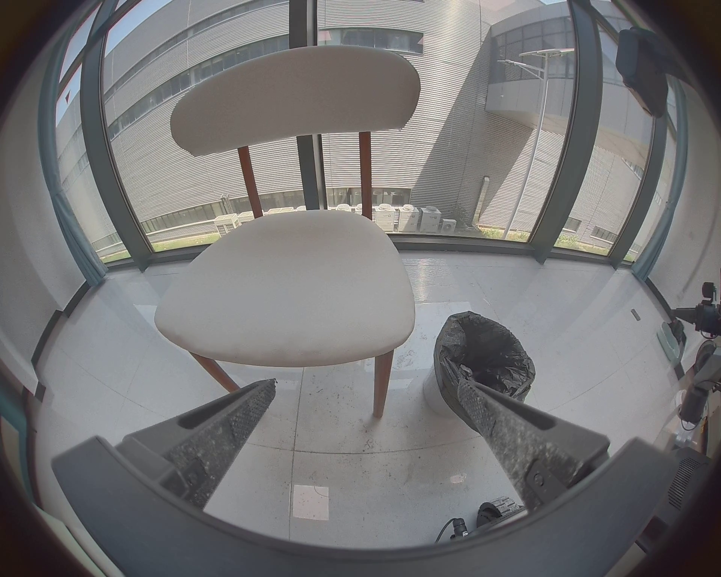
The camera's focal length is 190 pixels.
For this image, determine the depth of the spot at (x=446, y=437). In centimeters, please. Depth: 43.0cm.
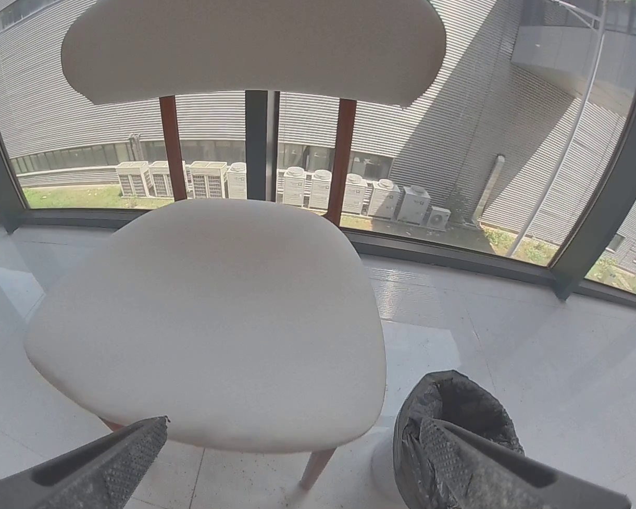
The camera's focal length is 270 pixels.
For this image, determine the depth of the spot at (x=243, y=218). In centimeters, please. Depth: 39.5cm.
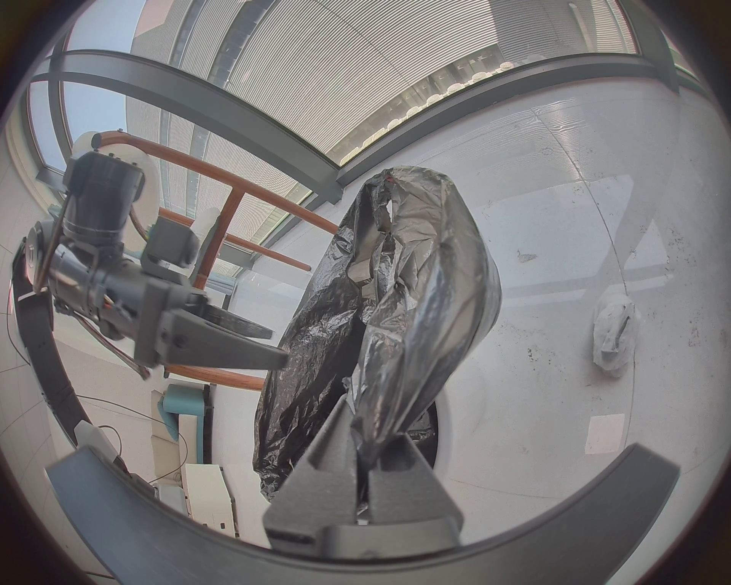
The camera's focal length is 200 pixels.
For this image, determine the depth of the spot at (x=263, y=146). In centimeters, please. Depth: 53.5cm.
